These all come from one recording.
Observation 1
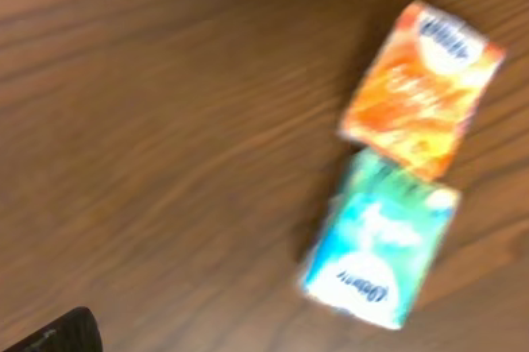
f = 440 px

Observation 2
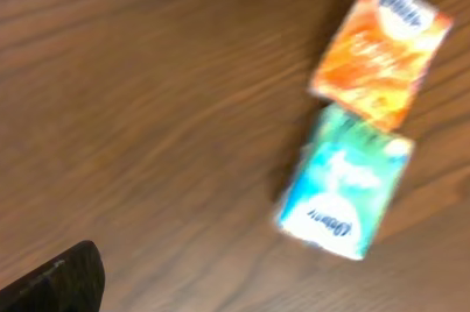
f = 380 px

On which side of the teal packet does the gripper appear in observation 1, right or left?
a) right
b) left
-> b) left
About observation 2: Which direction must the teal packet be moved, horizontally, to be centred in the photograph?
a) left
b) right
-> a) left
